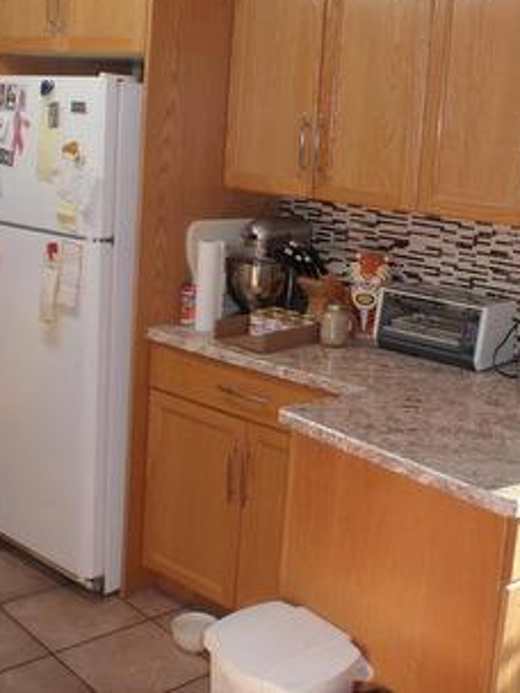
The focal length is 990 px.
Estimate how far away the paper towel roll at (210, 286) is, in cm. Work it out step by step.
Endpoints: (210, 240), (208, 333)
Real size ≈ 28.0 cm
Size in the image = √((210 − 208)² + (333 − 240)²) = 93 px
Distance = focal length × real size ÷ size in the image = 990 × 28.0 ÷ 93 = 298.1 cm
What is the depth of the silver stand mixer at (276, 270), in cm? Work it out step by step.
Endpoints: (227, 268), (324, 268)
Real size ≈ 30.4 cm
Size in the image = 324 − 227 = 97 px
Distance = focal length × real size ÷ size in the image = 990 × 30.4 ÷ 97 = 310.3 cm
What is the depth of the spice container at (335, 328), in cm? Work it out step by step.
Endpoints: (335, 303), (335, 347)
Real size ≈ 12.8 cm
Size in the image = 347 − 303 = 44 px
Distance = focal length × real size ÷ size in the image = 990 × 12.8 ÷ 44 = 288.0 cm
